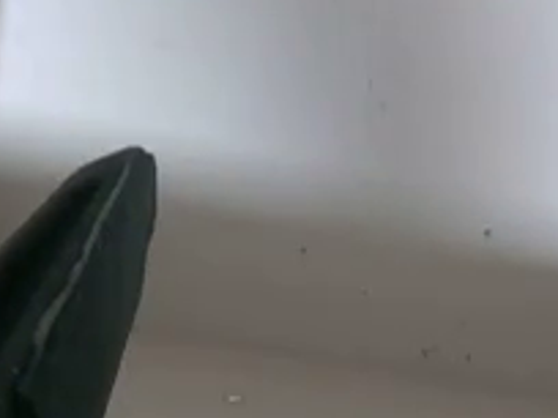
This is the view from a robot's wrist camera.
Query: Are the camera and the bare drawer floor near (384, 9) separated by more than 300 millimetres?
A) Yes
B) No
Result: A) Yes
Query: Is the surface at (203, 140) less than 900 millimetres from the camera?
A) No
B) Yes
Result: B) Yes
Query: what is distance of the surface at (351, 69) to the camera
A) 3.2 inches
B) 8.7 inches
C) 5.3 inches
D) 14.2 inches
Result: D) 14.2 inches
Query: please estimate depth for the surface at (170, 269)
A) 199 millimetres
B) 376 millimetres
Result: B) 376 millimetres
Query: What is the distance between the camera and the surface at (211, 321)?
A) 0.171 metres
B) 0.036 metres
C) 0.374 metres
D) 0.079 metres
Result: C) 0.374 metres
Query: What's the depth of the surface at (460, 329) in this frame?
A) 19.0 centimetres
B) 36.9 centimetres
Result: B) 36.9 centimetres
